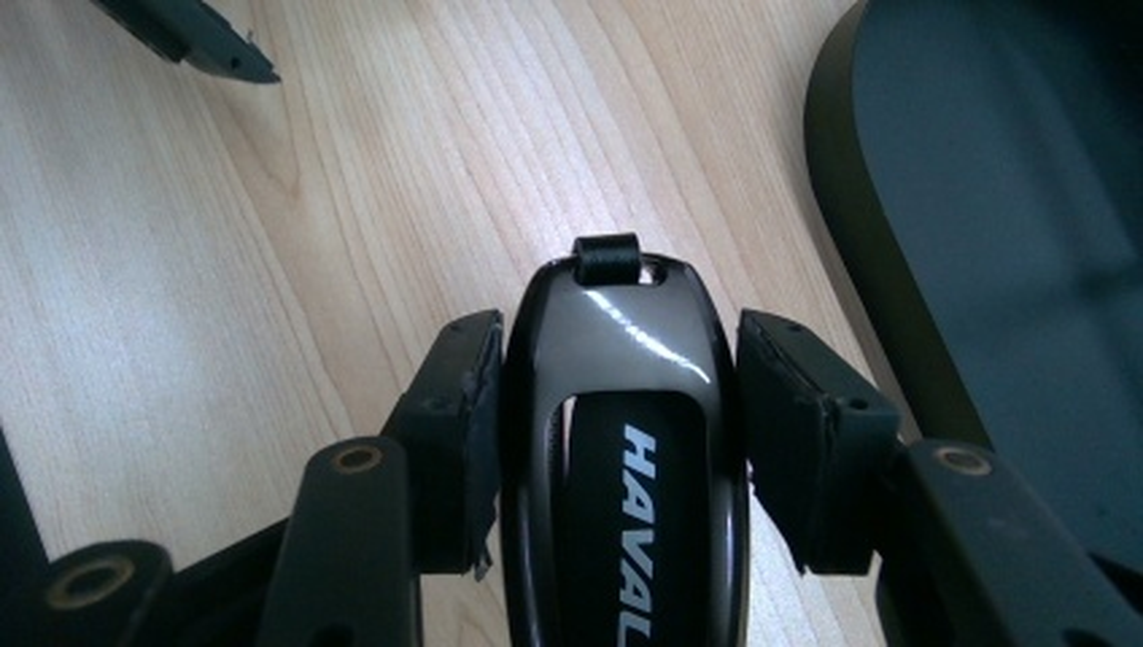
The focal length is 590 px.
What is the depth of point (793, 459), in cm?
7.3
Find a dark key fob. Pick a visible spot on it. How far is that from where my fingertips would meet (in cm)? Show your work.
Where the fingertips would meet: at (616, 357), depth ~ 11.2 cm
Dark key fob: at (624, 529), depth ~ 8.6 cm
Ahead = object depth - fingertip depth = 8.6 - 11.2 = -2.6 cm
Right of the fingertips ~ -0.1 cm
Down from the fingertips ~ 2.4 cm
Total distance = sqrt(ahead**2 + right**2 + down**2) = sqrt((-2.6)**2 + (-0.1)**2 + 2.4**2) = 3.5 cm
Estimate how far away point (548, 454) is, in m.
0.082
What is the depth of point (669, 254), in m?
0.200
